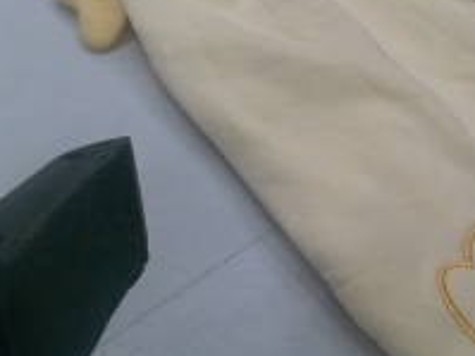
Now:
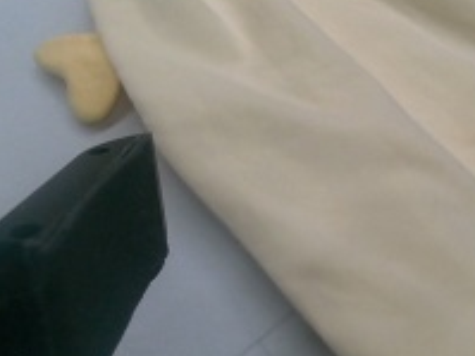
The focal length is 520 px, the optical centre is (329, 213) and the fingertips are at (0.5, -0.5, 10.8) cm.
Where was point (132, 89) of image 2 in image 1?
[137, 22]
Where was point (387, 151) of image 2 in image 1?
[360, 82]
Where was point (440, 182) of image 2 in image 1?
[407, 111]
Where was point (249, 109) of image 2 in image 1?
[243, 40]
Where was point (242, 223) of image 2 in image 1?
[225, 138]
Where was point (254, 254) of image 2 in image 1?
[233, 163]
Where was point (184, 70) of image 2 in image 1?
[187, 7]
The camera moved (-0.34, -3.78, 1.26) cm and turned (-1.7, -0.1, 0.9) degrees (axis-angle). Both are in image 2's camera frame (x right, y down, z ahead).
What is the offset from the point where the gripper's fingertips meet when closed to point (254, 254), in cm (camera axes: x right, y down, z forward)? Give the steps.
Match in image 1: (233, 163)
Lens distortion: small
Corrected for the turn = (233, 163) rotated by (1.7, 0.1, -0.9) degrees = (233, 149)
Shift in y = 149 − 254 = -105 px
Pixels from centre = 149 − 213 = -64 px
Depth = (focal length × move down − pixels from centre × move ahead) / shift = (520 × (-3.78) − (-64) × 1.26) / (-105) = (-1965.6 − (-80.64)) / (-105) = -1884.96 / (-105) = 18.0 cm
Right of the camera = (x − centre x) × depth / focal length = (254 − 329) × 18.0 / 520 = -2.6 cm
Down from the camera = (y − centre y) × depth / focal length = (254 − 213) × 18.0 / 520 = 1.4 cm
From the fingertips = (right, down, depth) − fingertips = (-2.6, 1.4, 18.0) − (0.5, -0.5, 10.8) = (-3.1, 1.9, 7.2) cm
Between the fingers? no
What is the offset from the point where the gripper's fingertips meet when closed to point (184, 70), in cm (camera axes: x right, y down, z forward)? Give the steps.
Match in image 1: (187, 7)
Lens distortion: small
Corrected for the turn = (187, 7) rotated by (1.7, 0.1, -0.9) degrees = (183, -9)
Shift in y = -9 − 70 = -79 px
Pixels from centre = -9 − 213 = -222 px
Depth = (focal length × move down − pixels from centre × move ahead) / shift = (520 × (-3.78) − (-222) × 1.26) / (-79) = (-1965.6 − (-279.72)) / (-79) = -1685.88 / (-79) = 21.3 cm
Right of the camera = (x − centre x) × depth / focal length = (184 − 329) × 21.3 / 520 = -5.9 cm
Down from the camera = (y − centre y) × depth / focal length = (70 − 213) × 21.3 / 520 = -5.9 cm
From the fingertips = (right, down, depth) − fingertips = (-5.9, -5.9, 21.3) − (0.5, -0.5, 10.8) = (-6.4, -5.4, 10.5) cm
Between the fingers? no
